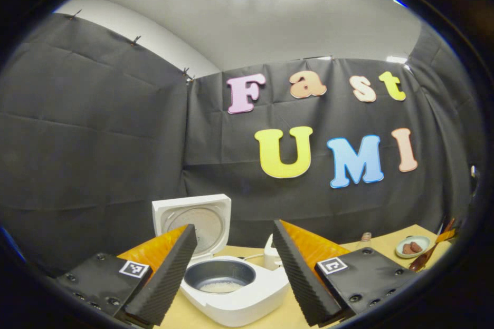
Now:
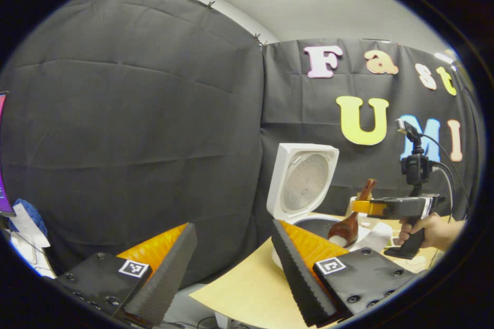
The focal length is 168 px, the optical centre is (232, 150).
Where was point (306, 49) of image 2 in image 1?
[229, 82]
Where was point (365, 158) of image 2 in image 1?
[291, 190]
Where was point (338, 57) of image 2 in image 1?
[260, 86]
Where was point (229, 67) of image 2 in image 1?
[146, 110]
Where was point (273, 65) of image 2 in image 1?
[196, 102]
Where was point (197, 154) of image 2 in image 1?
[114, 201]
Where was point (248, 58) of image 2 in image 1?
[170, 98]
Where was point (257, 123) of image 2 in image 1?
[178, 166]
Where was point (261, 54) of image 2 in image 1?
[187, 90]
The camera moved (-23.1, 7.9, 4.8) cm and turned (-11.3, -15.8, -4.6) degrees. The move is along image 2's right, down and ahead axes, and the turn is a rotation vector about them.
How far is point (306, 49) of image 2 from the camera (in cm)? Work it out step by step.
Same point in image 1: (229, 82)
Lens distortion: too large to triangulate
Depth ~ 102.3 cm
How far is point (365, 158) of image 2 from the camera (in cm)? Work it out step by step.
Same point in image 1: (291, 190)
Lens distortion: too large to triangulate
Depth ~ 76.9 cm
